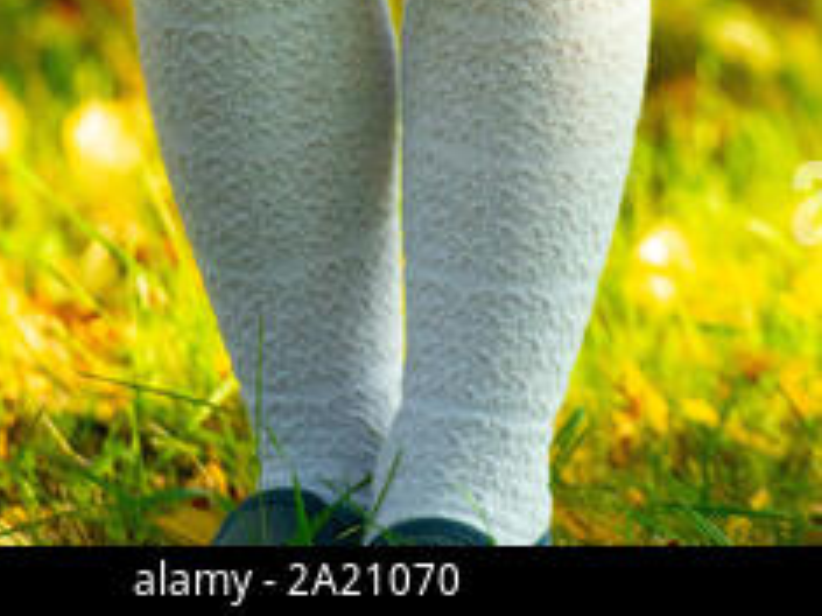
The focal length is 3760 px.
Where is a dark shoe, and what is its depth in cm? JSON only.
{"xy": [435, 533], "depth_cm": 126.2}
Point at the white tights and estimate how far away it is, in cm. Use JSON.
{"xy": [362, 106], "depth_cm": 130.8}
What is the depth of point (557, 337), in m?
1.294
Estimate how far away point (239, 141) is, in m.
1.293
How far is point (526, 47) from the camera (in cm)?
127.2
